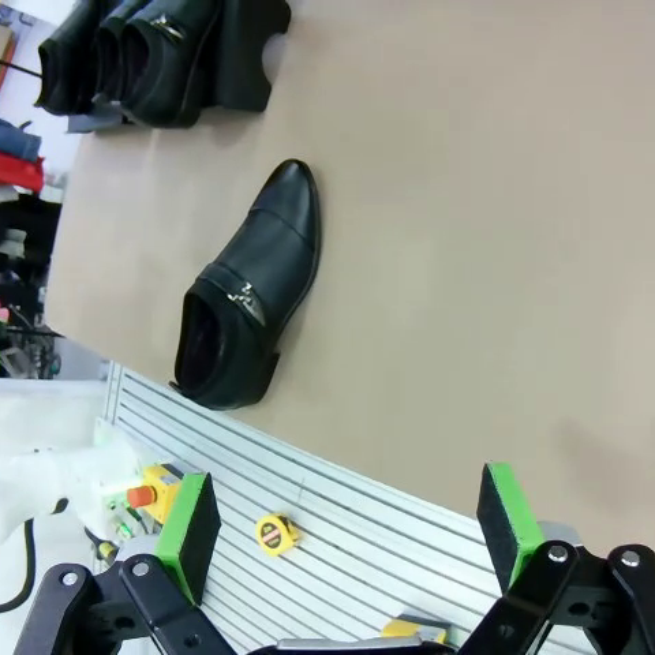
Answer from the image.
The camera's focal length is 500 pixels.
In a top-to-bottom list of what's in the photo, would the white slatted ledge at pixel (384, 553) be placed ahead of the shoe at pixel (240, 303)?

no

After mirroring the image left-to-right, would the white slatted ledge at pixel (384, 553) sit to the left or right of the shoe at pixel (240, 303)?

left

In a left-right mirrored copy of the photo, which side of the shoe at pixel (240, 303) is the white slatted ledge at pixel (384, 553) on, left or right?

left

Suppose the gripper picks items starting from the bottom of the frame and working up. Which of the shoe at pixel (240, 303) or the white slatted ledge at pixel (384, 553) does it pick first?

the white slatted ledge

